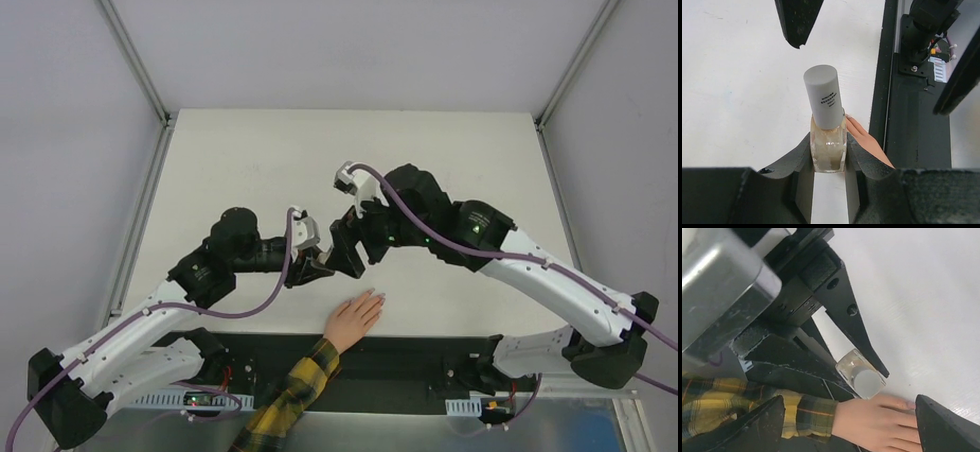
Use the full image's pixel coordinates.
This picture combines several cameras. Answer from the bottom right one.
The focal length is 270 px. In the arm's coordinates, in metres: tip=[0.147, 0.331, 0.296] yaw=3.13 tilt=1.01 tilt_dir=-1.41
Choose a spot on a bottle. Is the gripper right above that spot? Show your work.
Bottle: at (862, 376)
Spot straight below the gripper: (899, 399)
Gap right in the picture: about -0.002 m
Gap up in the picture: about 0.017 m
Picture right, in the arm's axes = (cos(yaw), sin(yaw)) = (cos(3.13), sin(3.13)) = (-1.000, 0.012)
Picture up, in the arm's axes = (-sin(yaw), cos(yaw)) = (-0.012, -1.000)
Move = gap right * picture right + gap up * picture up = -0.002 * (-1.000, 0.012) + 0.017 * (-0.012, -1.000) = (0.002, -0.017) m
Target = tip + move = (0.147, 0.331) + (0.002, -0.017) = (0.149, 0.314) m
Length of the move = sqrt(0.002^2 + (-0.017)^2) = 0.017 m
Lined up (within 0.02 m)? 0.017 < 0.02, so yes
